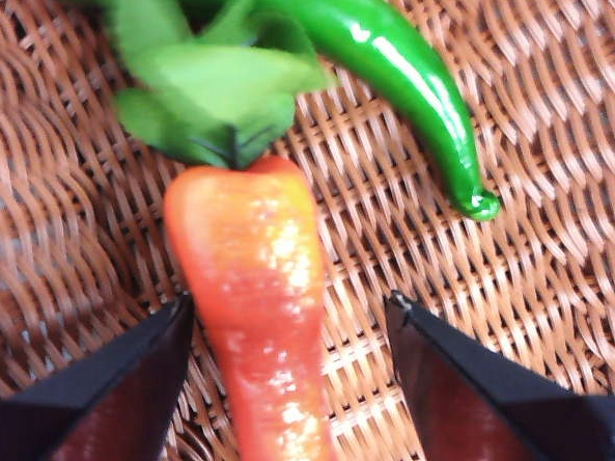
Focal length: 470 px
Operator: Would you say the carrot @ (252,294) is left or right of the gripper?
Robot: left
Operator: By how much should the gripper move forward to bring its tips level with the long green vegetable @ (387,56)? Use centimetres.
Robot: 3.6 cm
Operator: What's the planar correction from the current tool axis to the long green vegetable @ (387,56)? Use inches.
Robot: right: 1.0 in / up: 2.6 in
